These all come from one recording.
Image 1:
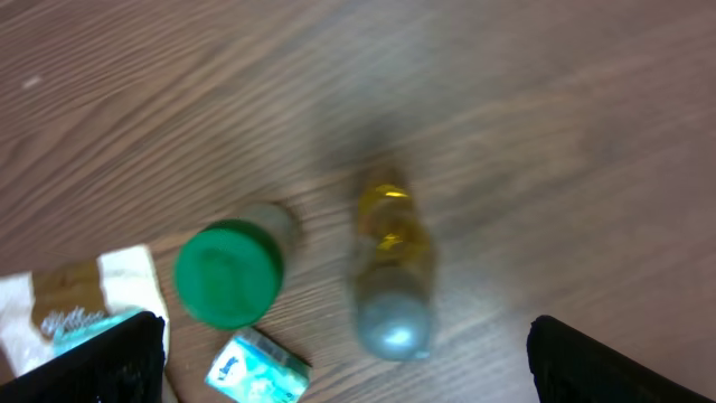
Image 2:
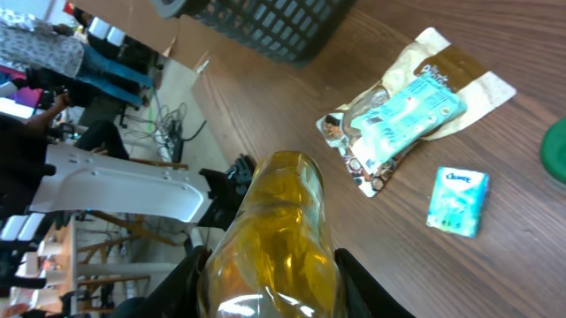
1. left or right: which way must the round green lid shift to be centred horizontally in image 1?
right
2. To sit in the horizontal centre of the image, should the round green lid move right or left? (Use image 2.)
left
